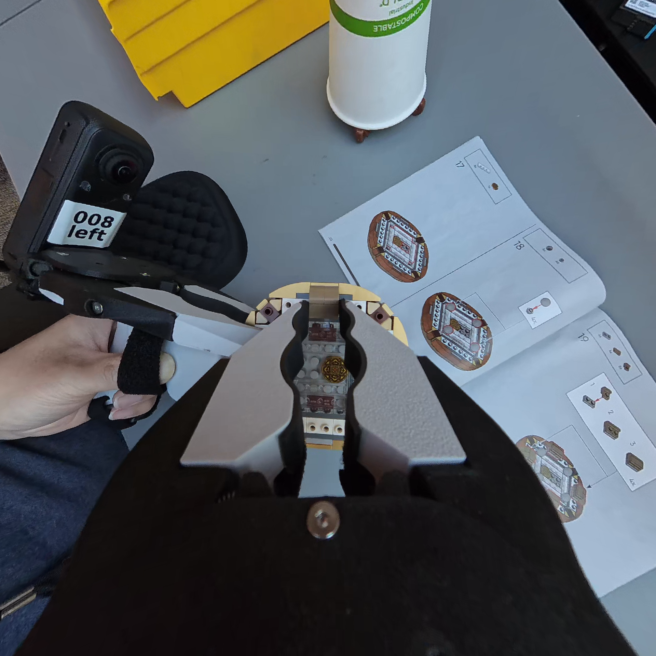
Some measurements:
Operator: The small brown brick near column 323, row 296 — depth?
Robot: It's 14.9 cm away.
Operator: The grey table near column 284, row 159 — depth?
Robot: It's 28.0 cm away.
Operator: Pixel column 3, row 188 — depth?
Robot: It's 111.2 cm away.
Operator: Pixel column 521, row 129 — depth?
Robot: It's 26.0 cm away.
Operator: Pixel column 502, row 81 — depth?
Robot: It's 26.5 cm away.
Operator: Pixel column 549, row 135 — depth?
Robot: It's 25.7 cm away.
